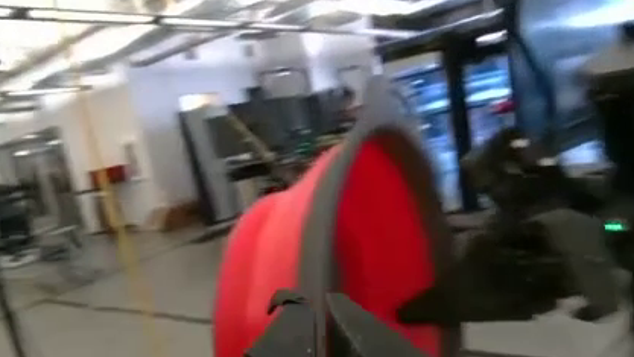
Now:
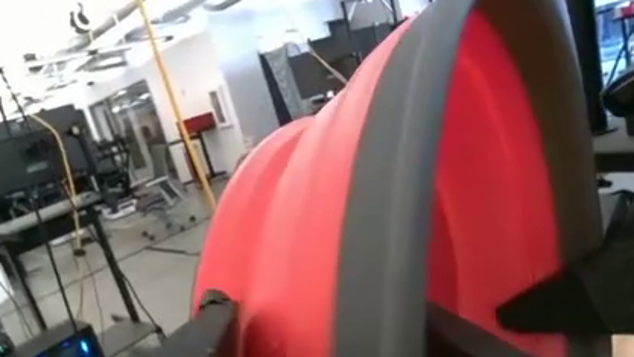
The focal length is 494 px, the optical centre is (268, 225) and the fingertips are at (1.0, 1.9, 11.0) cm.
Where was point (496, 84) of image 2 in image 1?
[380, 177]
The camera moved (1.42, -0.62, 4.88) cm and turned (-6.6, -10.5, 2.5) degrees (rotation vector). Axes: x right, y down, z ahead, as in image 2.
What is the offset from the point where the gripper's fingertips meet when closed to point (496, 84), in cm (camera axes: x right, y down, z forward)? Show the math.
In image 1: (380, 177)
Lens distortion: small, but the shift is too small to rely on once the turn is undone
Depth by eye ≈ 19.3 cm
Right of the camera = (x − centre x) × depth ÷ focal length = (496 − 268) × 19.3 ÷ 494 = 8.9 cm
Down from the camera = (y − centre y) × depth ÷ focal length = (84 − 225) × 19.3 ÷ 494 = -5.5 cm
Offset = (right, down, depth) − fingertips = (8.9, -5.5, 19.3) − (1.0, 1.9, 11.0) = (7.9, -7.4, 8.3) cm
Between the fingers? no
